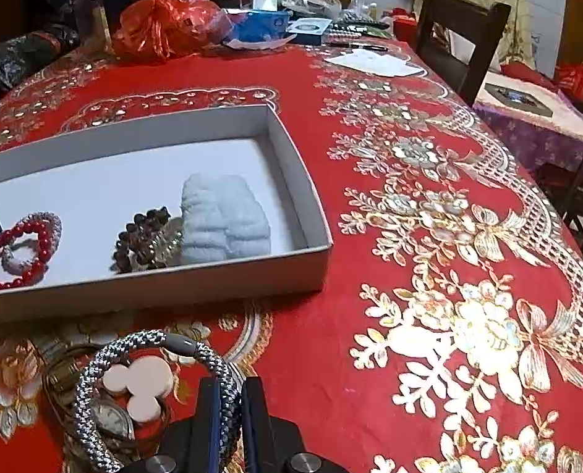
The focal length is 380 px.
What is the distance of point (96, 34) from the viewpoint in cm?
70.3

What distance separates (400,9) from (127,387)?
2959 mm

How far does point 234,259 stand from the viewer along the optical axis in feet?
0.624

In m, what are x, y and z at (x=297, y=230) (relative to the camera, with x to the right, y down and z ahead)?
(0.004, -0.004, 0.262)

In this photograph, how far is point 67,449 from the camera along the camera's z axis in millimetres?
137

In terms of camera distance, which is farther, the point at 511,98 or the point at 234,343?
the point at 511,98

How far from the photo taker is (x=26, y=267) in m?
0.215

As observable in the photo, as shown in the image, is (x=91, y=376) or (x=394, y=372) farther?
(x=394, y=372)

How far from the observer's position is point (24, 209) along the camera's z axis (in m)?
0.281

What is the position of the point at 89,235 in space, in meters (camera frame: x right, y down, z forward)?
(-0.147, -0.004, 0.253)

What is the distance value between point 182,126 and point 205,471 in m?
0.332

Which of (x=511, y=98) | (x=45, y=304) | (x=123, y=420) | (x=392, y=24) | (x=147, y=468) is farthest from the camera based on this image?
(x=511, y=98)

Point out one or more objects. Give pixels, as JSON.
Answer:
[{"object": "grey braided rope bracelet", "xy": [151, 348]}]

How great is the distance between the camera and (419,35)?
86.8 centimetres

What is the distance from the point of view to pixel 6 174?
0.319 metres

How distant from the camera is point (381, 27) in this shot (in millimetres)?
922

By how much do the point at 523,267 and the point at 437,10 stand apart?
819 mm

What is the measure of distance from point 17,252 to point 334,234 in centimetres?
23.5
